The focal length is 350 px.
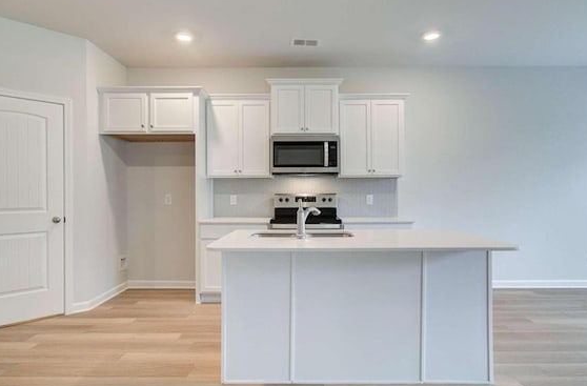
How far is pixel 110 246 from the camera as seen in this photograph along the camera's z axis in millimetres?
3884

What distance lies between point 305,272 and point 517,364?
1.59 metres

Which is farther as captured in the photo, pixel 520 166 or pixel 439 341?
pixel 520 166

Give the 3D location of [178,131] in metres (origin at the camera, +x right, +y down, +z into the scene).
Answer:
(-1.20, -0.64, 3.70)

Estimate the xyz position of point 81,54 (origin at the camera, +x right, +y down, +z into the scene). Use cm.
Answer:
(-205, -134, 345)

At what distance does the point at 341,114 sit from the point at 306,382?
271cm

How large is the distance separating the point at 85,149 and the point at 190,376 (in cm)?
246

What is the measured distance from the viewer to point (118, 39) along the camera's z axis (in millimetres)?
3455

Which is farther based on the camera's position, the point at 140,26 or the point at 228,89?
the point at 228,89

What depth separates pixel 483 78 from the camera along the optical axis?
4.17 m

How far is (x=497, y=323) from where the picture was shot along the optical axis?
307 centimetres

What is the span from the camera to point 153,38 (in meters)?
3.40

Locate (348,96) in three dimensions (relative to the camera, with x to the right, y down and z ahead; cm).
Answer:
(61, -106, 386)

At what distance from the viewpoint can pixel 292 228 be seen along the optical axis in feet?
12.0

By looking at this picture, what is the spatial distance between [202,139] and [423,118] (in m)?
2.58

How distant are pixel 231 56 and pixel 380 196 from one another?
90.6 inches

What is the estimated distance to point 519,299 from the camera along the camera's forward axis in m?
3.74

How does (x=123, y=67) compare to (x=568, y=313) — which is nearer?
(x=568, y=313)

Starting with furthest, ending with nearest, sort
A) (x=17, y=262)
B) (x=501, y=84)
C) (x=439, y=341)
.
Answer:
(x=501, y=84)
(x=17, y=262)
(x=439, y=341)

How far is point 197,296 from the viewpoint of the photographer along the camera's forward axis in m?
3.69

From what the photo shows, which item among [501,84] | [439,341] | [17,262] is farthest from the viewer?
[501,84]

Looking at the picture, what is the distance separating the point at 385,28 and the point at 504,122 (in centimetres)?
205

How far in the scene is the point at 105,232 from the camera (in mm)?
3773
